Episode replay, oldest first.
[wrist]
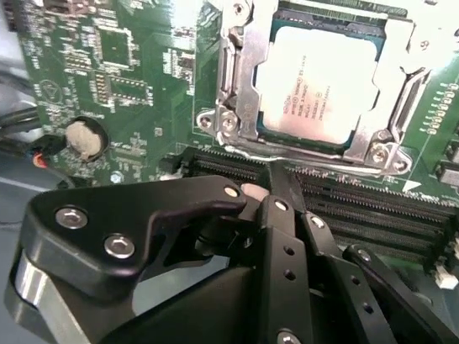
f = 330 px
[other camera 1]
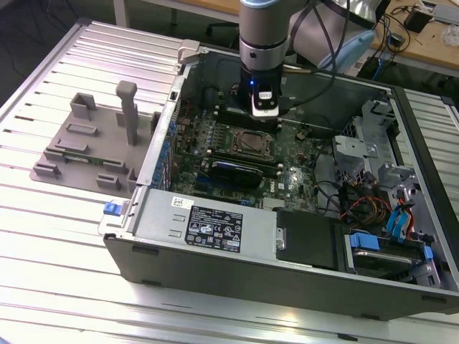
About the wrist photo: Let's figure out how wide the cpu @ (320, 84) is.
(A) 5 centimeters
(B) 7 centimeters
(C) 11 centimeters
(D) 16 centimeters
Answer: A
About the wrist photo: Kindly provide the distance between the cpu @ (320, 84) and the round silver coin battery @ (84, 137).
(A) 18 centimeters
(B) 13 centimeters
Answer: B
